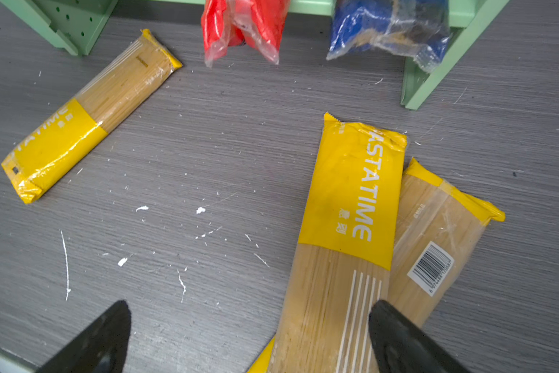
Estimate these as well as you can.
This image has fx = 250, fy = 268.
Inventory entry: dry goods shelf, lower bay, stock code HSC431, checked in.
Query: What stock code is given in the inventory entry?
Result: The stock code given is HSC431.
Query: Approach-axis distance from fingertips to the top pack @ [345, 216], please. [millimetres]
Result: about 124 mm
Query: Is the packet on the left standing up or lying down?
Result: It is lying flat on the floor.
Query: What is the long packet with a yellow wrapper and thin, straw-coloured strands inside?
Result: A pack of spaghetti
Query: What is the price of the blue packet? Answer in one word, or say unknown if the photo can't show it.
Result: Unknown
